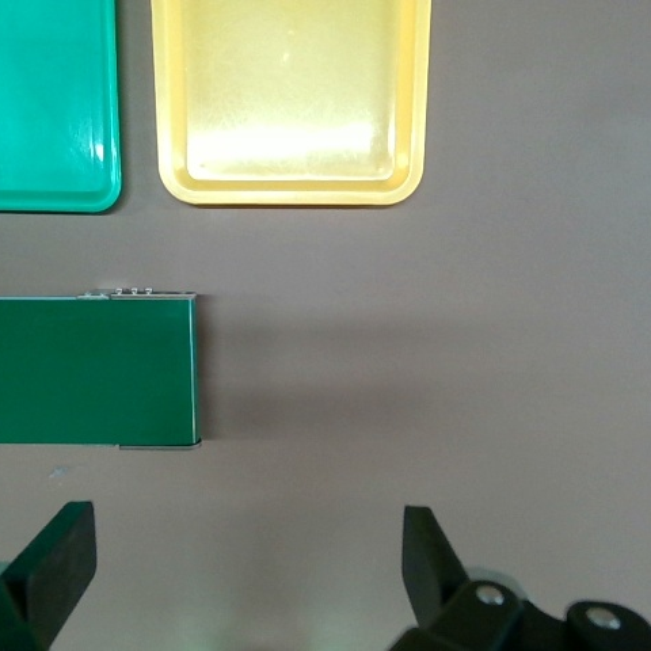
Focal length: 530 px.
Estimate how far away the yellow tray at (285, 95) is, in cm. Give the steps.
Physical size ≈ 26.5 cm
Edge pixels: (156, 103), (426, 103)
Size in the image = 426 − 156 = 270 px
Distance = focal length × physical size ÷ size in the image = 530 × 26.5 ÷ 270 = 52.0 cm
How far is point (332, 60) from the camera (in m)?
0.527
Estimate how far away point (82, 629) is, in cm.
65.8
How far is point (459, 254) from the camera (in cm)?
56.5
